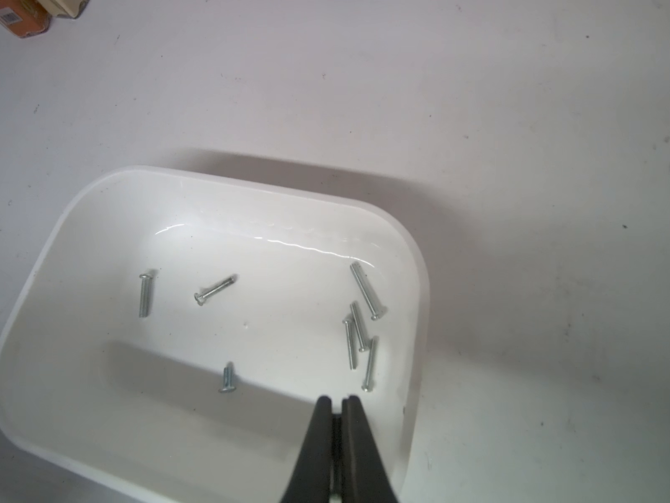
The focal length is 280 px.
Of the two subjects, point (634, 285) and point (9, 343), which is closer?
point (9, 343)

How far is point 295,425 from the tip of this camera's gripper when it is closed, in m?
0.125

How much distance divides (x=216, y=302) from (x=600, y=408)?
0.924ft

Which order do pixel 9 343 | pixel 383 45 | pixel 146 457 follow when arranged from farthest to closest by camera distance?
pixel 383 45
pixel 146 457
pixel 9 343

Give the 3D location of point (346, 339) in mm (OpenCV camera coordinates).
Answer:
(8, 61, 211)

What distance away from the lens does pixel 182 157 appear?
0.906 ft

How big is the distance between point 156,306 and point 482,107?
12.97 inches

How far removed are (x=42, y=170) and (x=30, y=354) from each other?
0.206 metres

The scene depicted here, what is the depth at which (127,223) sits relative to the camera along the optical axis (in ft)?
0.732

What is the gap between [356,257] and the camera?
227mm

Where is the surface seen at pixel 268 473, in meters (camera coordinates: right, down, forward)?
(-0.046, 0.142, 0.193)

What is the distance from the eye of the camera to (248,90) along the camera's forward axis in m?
0.292

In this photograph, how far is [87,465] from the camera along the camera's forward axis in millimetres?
144

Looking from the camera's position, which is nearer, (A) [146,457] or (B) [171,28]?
(A) [146,457]

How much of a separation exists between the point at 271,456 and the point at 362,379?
0.079 m

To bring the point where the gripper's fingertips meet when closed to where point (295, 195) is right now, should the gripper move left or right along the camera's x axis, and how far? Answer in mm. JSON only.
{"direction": "left", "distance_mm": 26}

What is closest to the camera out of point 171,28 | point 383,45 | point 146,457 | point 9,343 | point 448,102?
point 9,343

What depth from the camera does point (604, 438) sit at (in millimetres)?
183

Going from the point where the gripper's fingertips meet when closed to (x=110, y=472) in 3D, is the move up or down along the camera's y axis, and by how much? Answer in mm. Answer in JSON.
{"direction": "down", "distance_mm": 56}

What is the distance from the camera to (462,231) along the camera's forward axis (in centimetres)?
22.9

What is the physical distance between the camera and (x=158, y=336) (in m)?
0.226

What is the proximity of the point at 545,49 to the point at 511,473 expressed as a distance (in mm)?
339

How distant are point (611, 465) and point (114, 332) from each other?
1.198ft

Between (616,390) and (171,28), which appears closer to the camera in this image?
(616,390)

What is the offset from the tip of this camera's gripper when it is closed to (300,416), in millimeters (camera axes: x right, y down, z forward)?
(-25, 59, 105)

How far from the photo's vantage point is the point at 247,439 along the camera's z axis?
20.0 cm

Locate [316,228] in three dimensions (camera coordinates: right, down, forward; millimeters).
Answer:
(-14, -17, 220)
